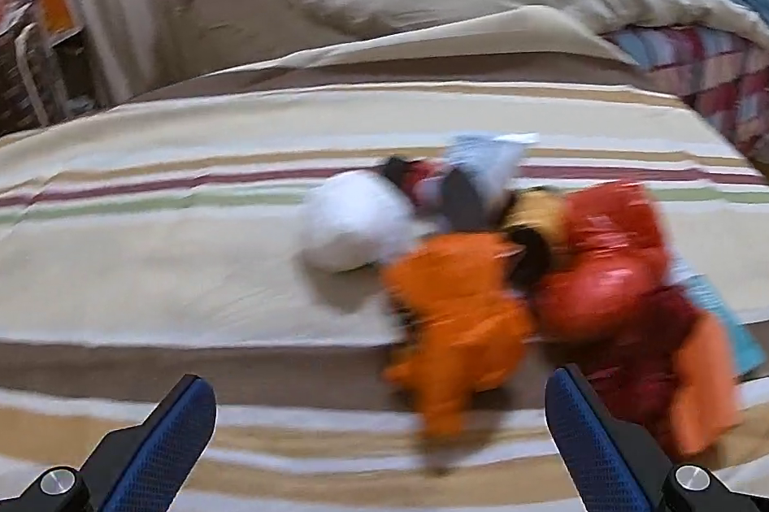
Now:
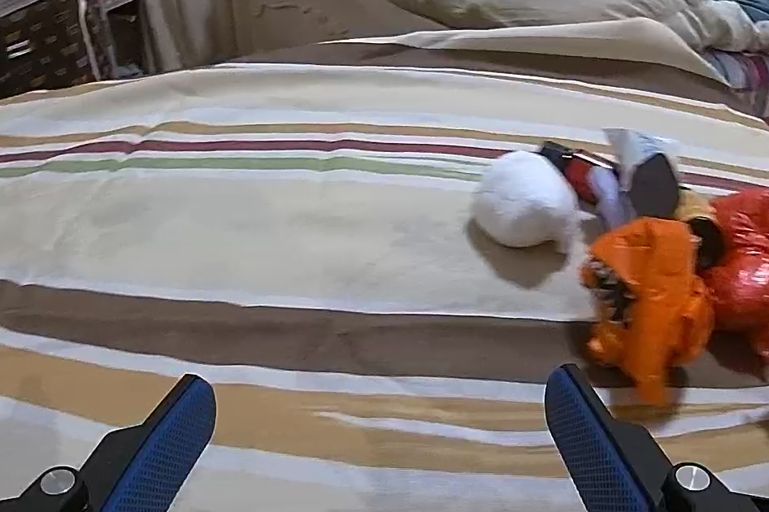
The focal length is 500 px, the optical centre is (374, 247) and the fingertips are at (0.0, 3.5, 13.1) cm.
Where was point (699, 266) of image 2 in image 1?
[522, 278]
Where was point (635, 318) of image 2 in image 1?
[424, 344]
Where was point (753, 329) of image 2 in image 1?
[603, 341]
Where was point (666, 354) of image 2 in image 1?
[459, 381]
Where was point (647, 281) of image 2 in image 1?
[434, 305]
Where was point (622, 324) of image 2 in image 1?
[415, 350]
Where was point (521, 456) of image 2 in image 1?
[316, 483]
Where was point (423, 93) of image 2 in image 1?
[286, 117]
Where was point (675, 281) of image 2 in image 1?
[470, 302]
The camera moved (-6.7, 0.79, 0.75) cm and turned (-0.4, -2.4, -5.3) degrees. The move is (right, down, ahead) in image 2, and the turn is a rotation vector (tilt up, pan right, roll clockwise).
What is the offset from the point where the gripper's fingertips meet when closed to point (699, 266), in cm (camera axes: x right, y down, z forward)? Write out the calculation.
Same point in image 1: (522, 278)
Lens distortion: too large to triangulate
Depth by eye ≈ 17.0 cm
Right of the camera ≈ 13.1 cm
Down from the camera ≈ 0.7 cm
Offset = (right, down, depth) - fingertips = (13.1, 0.7, 17.0) - (0.0, 3.5, 13.1) = (13.1, -2.8, 3.9) cm
Between the fingers? no
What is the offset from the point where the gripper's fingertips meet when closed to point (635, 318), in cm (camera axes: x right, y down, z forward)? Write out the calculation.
Same point in image 1: (424, 344)
Lens distortion: too large to triangulate
Depth by eye ≈ 14.6 cm
Right of the camera ≈ 8.5 cm
Down from the camera ≈ 2.3 cm
Offset = (right, down, depth) - fingertips = (8.5, 2.3, 14.6) - (0.0, 3.5, 13.1) = (8.5, -1.2, 1.5) cm
Between the fingers? no
